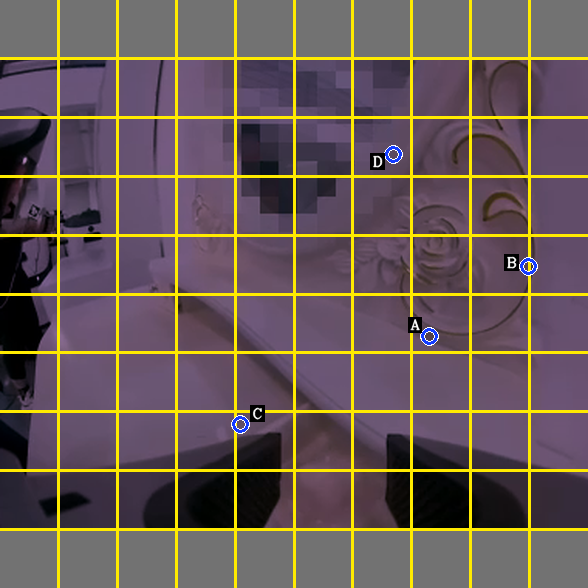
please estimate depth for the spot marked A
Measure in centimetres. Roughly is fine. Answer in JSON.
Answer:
{"value_cm": 20}
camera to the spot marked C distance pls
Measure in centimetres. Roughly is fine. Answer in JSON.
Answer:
{"value_cm": 23}
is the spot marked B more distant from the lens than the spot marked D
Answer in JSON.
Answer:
{"value": false}
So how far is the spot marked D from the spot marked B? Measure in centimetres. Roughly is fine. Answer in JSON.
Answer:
{"value_cm": 15}
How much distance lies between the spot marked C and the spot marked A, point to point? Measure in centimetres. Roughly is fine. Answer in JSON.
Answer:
{"value_cm": 22}
